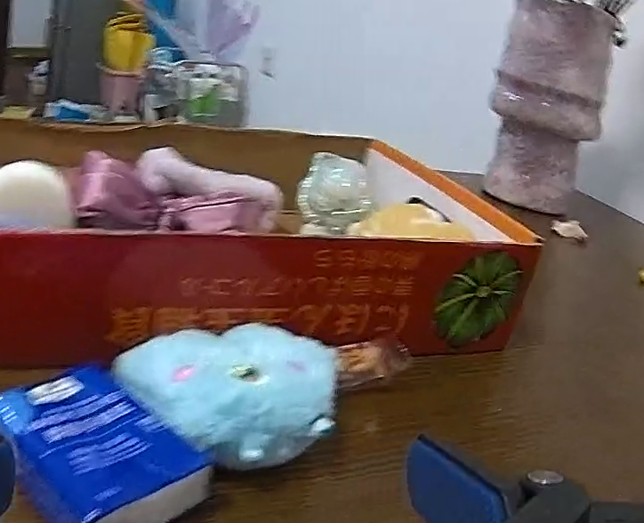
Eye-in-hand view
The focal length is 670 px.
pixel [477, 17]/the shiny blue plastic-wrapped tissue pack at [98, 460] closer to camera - The shiny blue plastic-wrapped tissue pack at [98, 460].
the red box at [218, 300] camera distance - 12.0 in.
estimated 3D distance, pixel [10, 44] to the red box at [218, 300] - 184.3 in.
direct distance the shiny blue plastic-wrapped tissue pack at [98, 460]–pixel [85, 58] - 118.7 in.
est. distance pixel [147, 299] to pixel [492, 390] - 7.5 in.
